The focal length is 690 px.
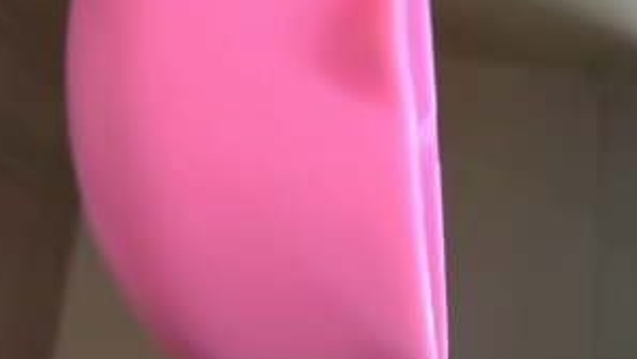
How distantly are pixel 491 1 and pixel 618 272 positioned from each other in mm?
368

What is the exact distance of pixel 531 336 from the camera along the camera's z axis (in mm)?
810

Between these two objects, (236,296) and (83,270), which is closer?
(236,296)

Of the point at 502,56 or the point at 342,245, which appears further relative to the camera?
the point at 502,56

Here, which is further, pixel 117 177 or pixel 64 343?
pixel 64 343

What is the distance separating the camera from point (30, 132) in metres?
0.755

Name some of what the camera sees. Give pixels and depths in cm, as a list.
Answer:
- pink cup (264,115): 8.6 cm

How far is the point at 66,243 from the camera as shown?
2.867ft

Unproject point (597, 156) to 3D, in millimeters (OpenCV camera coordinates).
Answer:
(354, -30, 831)

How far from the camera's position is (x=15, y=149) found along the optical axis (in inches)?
28.55

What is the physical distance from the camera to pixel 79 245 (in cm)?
89.9

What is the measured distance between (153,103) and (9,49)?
671 mm

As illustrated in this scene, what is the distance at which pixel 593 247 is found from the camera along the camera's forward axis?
2.670 feet

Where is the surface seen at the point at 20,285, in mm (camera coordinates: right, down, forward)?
(-297, 109, 766)

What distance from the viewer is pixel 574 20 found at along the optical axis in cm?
72.6

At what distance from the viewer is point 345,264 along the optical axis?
0.283ft

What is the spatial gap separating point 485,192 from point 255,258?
0.784m
